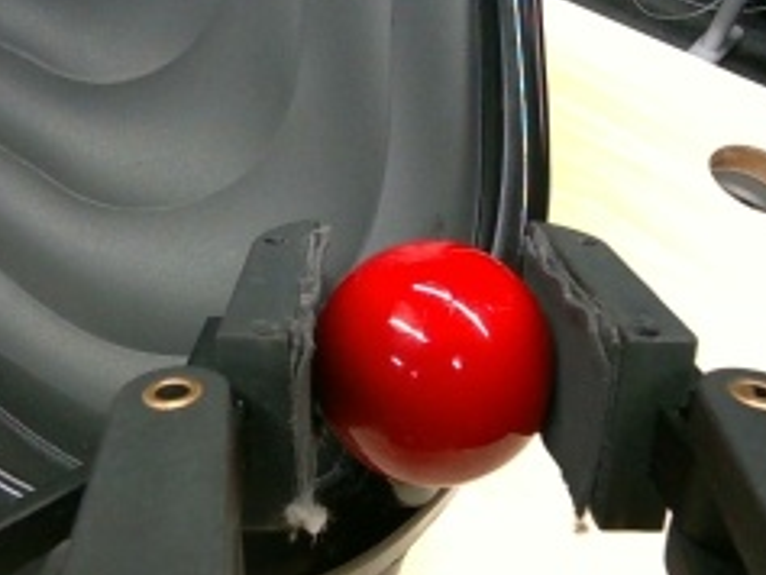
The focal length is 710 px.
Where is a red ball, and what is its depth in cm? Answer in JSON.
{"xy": [431, 363], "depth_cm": 8.5}
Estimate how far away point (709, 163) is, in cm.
35.1
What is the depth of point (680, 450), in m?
0.071
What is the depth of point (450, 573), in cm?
20.7
